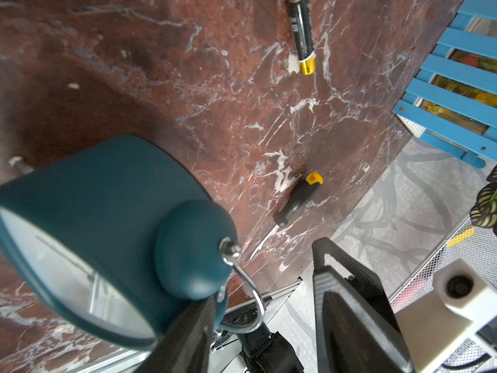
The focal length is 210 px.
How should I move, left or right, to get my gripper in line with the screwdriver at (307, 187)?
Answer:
right
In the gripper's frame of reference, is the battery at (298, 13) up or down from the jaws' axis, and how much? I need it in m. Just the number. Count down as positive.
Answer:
-0.119
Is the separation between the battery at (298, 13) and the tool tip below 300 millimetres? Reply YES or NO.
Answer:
YES
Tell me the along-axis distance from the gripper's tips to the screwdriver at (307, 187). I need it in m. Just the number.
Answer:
0.187
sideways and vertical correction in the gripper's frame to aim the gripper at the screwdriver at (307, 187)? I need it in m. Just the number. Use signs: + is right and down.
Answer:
[0.053, 0.041]
